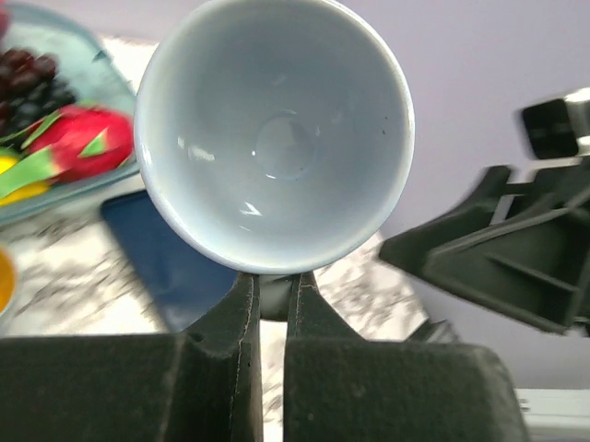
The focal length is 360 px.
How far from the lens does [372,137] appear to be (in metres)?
0.12

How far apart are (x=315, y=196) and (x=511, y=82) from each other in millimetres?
680

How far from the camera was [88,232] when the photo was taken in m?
0.44

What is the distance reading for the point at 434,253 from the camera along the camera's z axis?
0.18 metres

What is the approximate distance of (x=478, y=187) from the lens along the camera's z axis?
260 millimetres

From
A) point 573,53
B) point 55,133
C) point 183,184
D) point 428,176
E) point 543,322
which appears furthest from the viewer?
point 428,176

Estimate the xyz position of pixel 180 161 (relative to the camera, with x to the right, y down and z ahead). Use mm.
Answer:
(-40, -22, 122)

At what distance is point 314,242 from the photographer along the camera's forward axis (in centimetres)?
12.2

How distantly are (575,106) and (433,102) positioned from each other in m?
0.55

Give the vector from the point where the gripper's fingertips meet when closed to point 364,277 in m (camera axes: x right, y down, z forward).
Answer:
(0.141, 0.086, 0.577)

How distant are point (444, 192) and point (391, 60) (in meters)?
0.72

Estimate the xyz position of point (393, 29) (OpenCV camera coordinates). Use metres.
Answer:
(0.203, -0.416, 0.760)

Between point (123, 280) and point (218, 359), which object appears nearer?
point (218, 359)

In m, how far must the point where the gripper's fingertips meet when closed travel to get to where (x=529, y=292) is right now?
0.14

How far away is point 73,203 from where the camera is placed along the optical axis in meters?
0.44

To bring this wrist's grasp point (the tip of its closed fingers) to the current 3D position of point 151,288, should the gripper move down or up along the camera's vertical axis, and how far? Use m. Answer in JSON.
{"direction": "down", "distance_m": 0.061}

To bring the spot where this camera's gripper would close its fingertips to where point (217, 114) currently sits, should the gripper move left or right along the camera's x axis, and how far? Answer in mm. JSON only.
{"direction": "left", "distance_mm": 23}

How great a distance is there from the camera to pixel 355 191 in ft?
0.42

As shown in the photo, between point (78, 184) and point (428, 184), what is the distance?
65.7 centimetres

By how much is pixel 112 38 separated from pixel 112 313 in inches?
18.54

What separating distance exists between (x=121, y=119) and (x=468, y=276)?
0.42 metres

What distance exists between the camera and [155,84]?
0.11 m

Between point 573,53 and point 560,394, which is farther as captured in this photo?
point 573,53

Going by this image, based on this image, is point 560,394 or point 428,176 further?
point 428,176

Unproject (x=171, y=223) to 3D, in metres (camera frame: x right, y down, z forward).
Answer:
(-0.039, -0.001, 0.112)

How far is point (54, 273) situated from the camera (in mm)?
399

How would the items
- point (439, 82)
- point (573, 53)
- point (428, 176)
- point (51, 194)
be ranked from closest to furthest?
point (51, 194) < point (573, 53) < point (439, 82) < point (428, 176)
